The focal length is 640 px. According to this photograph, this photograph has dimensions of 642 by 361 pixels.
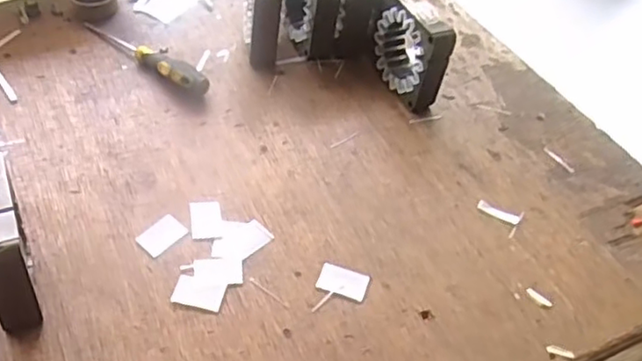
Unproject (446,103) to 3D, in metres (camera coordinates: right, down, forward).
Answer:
(0.105, -0.065, 0.551)

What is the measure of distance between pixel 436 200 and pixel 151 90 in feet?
0.795

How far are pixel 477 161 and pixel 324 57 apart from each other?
0.162 meters

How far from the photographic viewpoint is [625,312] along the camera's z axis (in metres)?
0.426

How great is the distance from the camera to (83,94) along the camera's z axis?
0.497 m

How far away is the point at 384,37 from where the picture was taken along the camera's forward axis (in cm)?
54.6

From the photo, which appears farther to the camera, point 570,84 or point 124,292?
point 570,84

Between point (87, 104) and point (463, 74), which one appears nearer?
point (87, 104)

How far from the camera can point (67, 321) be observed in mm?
365

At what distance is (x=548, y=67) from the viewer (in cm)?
203.6

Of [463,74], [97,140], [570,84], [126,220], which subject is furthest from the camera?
[570,84]

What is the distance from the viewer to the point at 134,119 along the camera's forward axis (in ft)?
1.597

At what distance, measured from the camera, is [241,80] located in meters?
0.538

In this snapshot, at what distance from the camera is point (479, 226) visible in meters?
0.461

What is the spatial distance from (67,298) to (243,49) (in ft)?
0.913

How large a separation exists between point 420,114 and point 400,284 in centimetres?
17.4

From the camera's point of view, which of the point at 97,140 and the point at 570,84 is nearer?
the point at 97,140

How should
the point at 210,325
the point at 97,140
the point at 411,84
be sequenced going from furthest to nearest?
the point at 411,84 → the point at 97,140 → the point at 210,325

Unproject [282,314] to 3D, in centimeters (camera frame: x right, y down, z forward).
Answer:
(-2.4, 8.1, 39.0)

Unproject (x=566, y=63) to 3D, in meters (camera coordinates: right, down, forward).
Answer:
(0.736, -0.353, 1.997)

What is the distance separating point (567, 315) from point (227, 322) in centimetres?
21.4

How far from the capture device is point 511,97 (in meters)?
0.570

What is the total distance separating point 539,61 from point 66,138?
72.80 inches
